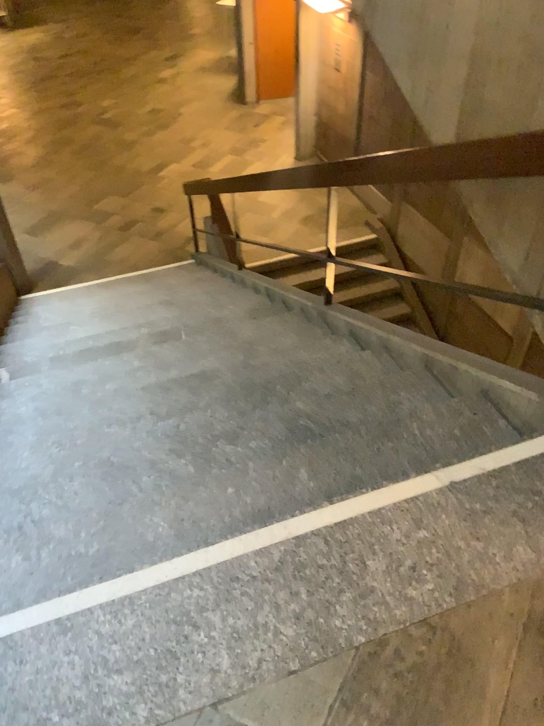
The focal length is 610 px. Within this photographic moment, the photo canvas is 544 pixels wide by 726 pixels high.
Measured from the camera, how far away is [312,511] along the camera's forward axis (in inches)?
62.3

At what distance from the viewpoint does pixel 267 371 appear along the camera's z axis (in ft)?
9.07

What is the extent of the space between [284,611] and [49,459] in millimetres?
1265

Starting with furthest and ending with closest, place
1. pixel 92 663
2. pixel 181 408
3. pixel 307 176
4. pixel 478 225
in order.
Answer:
pixel 307 176, pixel 181 408, pixel 478 225, pixel 92 663

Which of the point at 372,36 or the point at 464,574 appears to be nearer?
the point at 464,574

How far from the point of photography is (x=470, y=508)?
1561 mm

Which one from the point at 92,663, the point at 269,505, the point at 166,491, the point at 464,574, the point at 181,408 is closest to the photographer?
the point at 92,663

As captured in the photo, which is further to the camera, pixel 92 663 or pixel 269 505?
pixel 269 505

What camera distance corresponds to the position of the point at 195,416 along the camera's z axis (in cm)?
240

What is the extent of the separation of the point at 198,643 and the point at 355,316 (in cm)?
193

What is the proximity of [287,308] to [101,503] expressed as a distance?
210 cm

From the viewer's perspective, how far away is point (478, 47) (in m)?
1.92

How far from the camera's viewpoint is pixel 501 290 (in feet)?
6.59

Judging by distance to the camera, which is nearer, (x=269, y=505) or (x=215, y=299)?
(x=269, y=505)

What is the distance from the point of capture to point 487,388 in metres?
2.11

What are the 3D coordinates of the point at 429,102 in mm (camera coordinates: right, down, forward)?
(597, -985, 2274)

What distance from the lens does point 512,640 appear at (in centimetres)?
132

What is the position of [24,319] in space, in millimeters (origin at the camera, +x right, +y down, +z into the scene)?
(-1996, -349, 4865)

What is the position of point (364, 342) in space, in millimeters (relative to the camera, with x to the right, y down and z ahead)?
(434, -96, 2843)

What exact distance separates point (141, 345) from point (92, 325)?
937mm

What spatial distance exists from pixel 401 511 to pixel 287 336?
174 cm

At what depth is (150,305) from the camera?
469cm

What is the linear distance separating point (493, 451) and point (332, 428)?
570 mm
